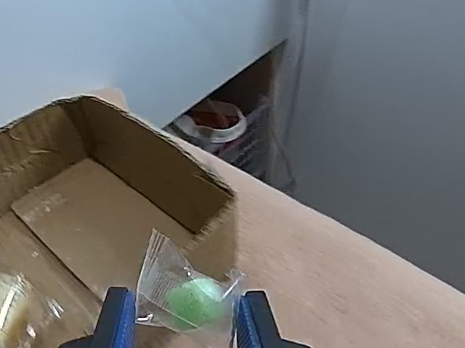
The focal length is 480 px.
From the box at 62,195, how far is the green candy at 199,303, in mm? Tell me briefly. Measured in 3D, the distance from the box at 62,195 to the green candy at 199,303 is 241mm.
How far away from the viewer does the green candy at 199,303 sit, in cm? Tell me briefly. In this image, the depth of the green candy at 199,303 is roughly 12.9cm.
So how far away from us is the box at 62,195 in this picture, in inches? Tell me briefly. The camera is separated from the box at 62,195 by 13.8in.
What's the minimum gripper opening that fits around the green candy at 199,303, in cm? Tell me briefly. The width across the green candy at 199,303 works out to 1.6cm.
